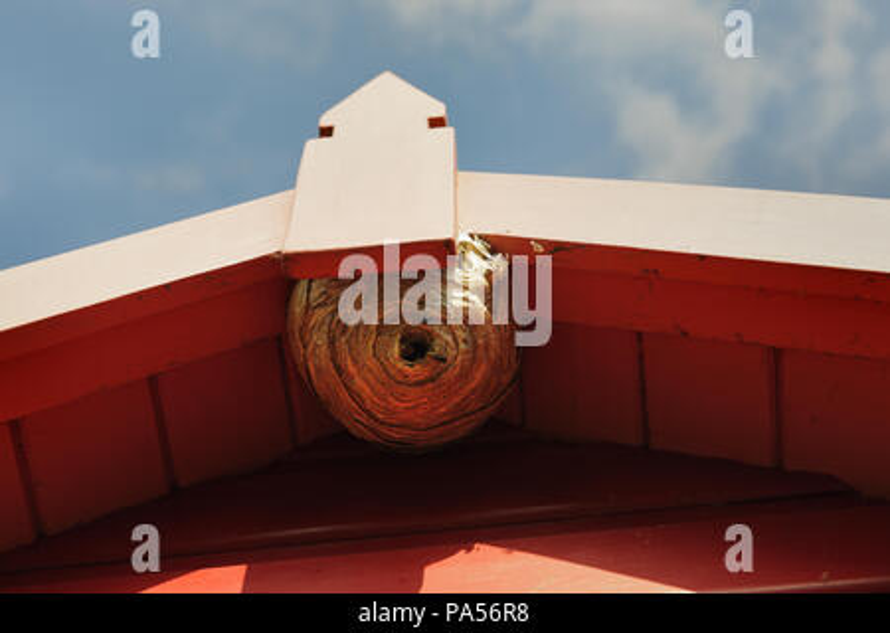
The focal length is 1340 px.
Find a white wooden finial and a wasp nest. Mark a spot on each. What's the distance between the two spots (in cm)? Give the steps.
White wooden finial: at (374, 179), depth: about 139.2 cm
Wasp nest: at (408, 357), depth: about 137.3 cm
Gap across the image: about 18.8 cm
Depth gap = 139.2 - 137.3 = 1.9 cm
Distance = sqrt(gap across the image^2 + depth gap^2) = sqrt(18.8^2 + 1.9^2) = 18.9 cm
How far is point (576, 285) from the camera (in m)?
1.423
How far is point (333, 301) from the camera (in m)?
1.398
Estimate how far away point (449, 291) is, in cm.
136.8
